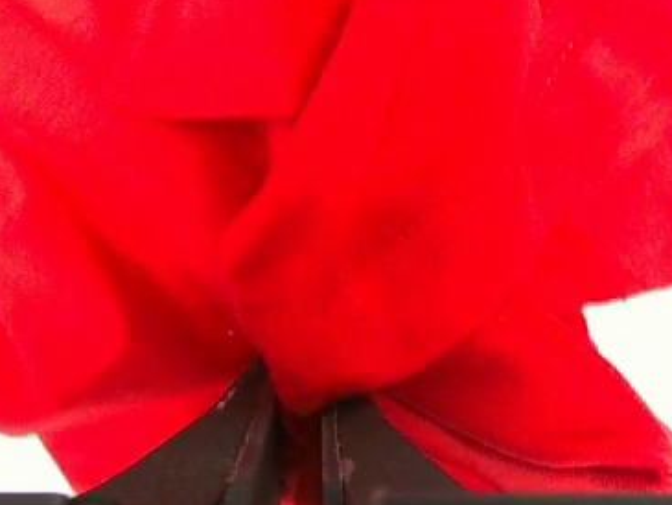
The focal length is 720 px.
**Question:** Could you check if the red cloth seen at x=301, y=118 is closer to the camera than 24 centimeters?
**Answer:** Yep.

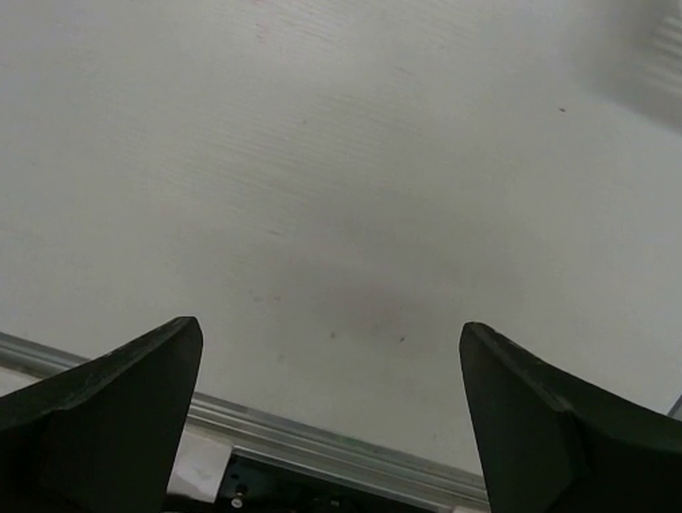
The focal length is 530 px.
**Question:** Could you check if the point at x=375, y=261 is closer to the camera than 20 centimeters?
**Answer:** Nope.

